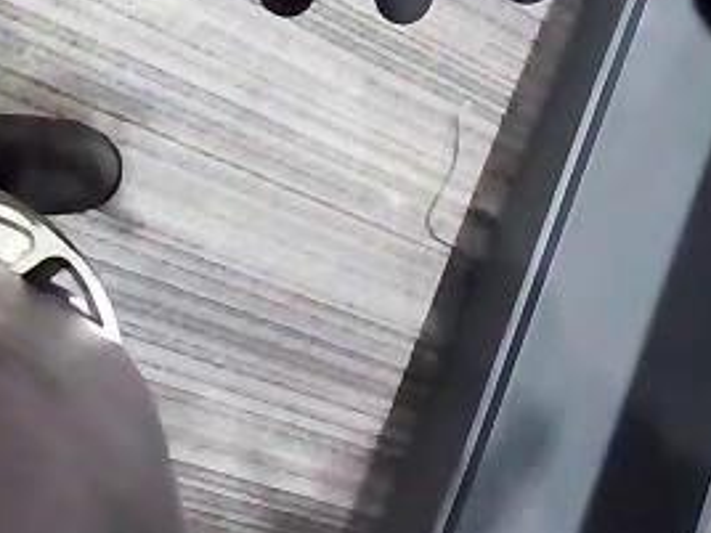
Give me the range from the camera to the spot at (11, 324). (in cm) 18
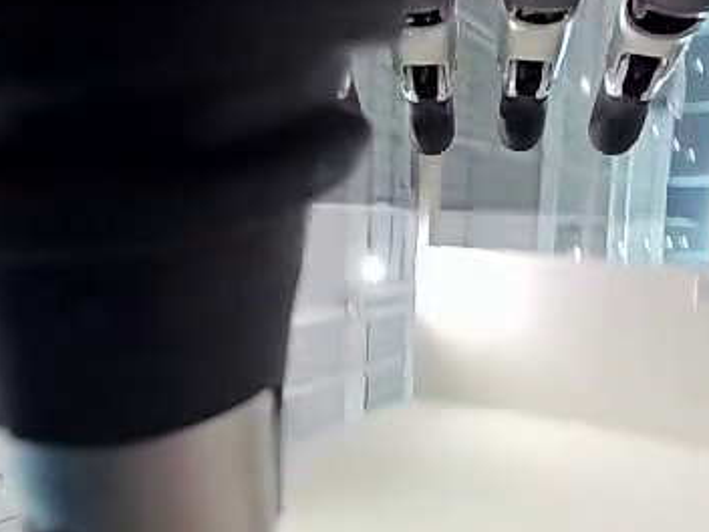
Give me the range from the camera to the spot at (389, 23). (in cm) 6
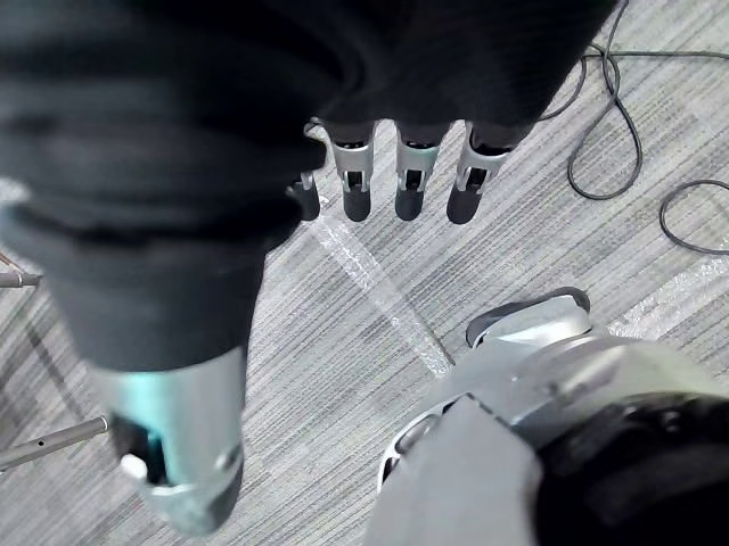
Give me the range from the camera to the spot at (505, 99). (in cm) 8
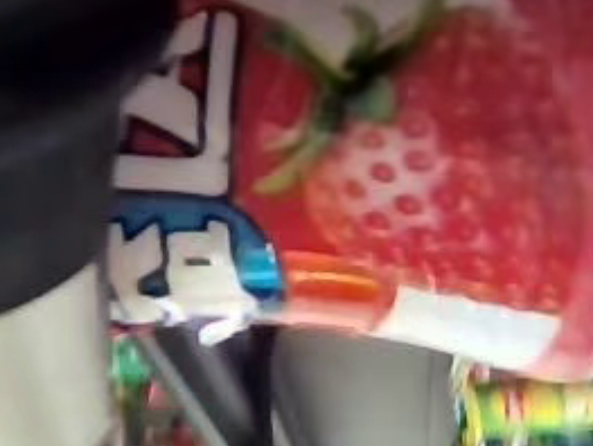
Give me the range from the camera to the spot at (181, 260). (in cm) 9
